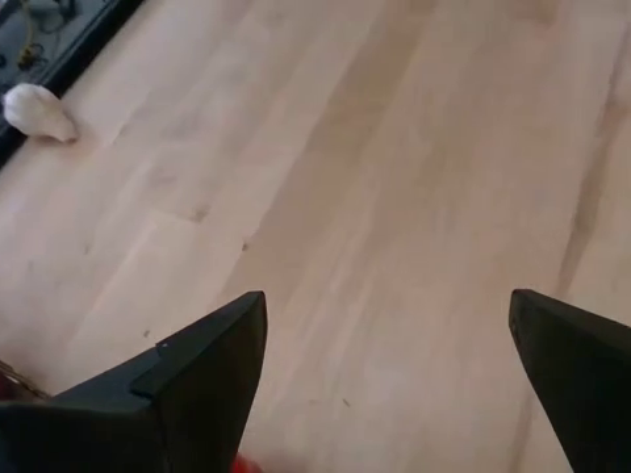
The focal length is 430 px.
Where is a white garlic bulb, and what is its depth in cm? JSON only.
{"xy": [34, 113], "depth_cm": 38.2}
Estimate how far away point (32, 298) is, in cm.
31.9
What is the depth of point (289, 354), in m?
0.25
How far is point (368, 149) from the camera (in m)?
0.30
